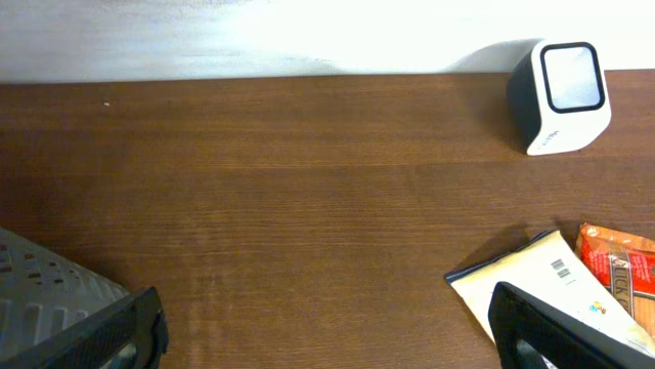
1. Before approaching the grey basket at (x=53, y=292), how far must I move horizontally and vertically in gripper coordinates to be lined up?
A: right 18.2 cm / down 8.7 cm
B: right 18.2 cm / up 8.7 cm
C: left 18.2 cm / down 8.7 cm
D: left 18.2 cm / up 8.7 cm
C
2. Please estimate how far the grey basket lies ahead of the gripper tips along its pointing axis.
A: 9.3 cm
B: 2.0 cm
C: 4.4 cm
A
